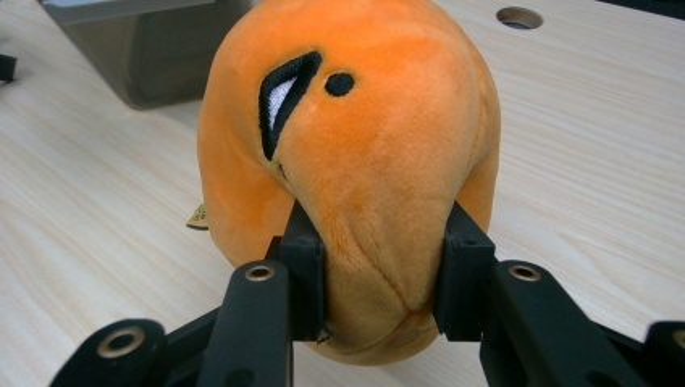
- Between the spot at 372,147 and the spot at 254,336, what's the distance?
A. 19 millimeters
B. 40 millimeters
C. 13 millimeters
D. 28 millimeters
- B
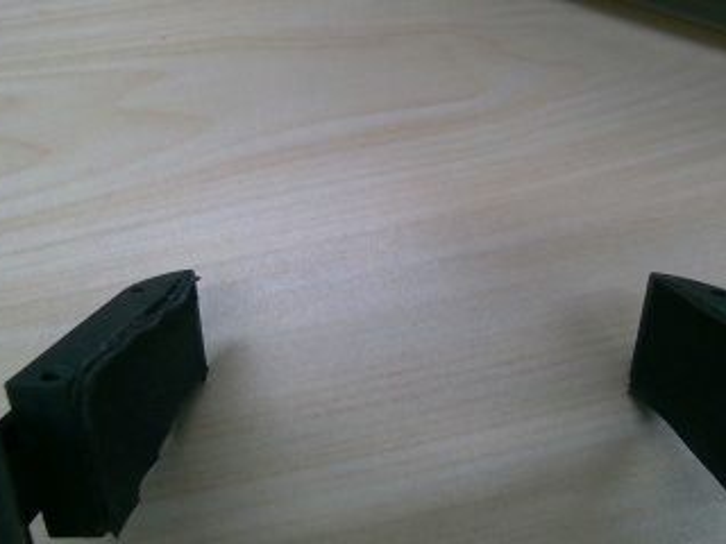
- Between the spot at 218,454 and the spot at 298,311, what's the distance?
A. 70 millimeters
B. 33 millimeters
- B
